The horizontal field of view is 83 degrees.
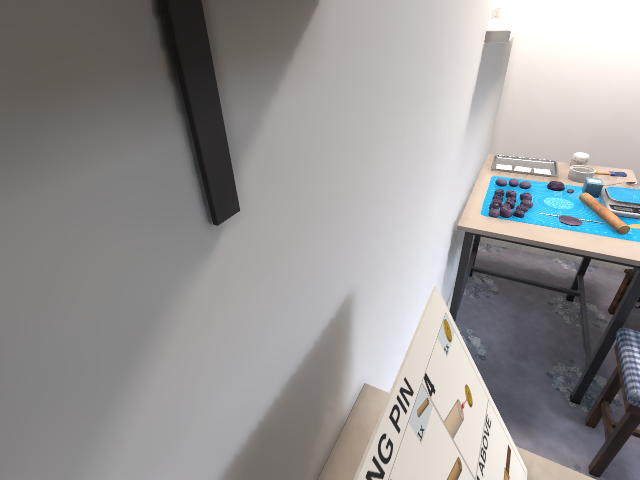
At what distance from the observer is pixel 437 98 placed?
2.041 ft

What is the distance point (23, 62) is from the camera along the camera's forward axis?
0.365 ft

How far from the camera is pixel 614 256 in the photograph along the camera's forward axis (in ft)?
3.489

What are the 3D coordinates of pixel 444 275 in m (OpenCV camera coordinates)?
(0.488, 0.139, 1.408)

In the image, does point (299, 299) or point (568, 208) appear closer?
point (299, 299)

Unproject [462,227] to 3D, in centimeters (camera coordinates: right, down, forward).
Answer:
(49.5, -4.3, 124.8)

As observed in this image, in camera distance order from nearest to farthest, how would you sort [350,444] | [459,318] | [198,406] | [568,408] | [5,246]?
1. [5,246]
2. [198,406]
3. [350,444]
4. [568,408]
5. [459,318]

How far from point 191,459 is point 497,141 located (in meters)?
2.302

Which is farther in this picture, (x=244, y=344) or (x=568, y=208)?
(x=568, y=208)

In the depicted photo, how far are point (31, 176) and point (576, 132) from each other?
2.368 m

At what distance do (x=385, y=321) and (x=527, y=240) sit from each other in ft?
2.520

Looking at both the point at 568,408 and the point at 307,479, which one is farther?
the point at 568,408

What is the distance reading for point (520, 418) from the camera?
1396 millimetres

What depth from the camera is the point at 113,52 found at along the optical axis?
0.440 feet

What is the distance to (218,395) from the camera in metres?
0.242

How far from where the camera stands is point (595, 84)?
1773 mm

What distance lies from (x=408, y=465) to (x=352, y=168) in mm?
263

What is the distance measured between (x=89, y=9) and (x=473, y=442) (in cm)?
45.3

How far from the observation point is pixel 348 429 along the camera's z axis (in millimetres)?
535

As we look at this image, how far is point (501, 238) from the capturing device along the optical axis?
3.939ft

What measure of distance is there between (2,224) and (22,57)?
0.053 m

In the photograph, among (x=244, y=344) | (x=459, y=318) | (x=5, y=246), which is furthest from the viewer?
(x=459, y=318)

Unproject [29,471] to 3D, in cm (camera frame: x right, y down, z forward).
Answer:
(-11.4, 9.1, 14.1)
